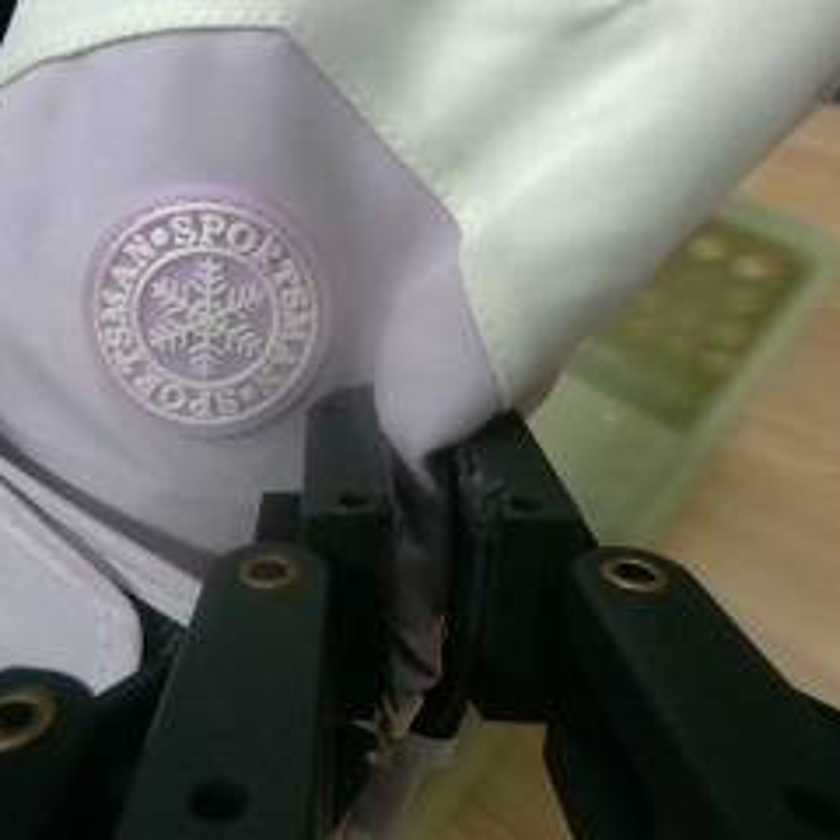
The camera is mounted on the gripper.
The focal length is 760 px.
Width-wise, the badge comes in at 2.8cm.
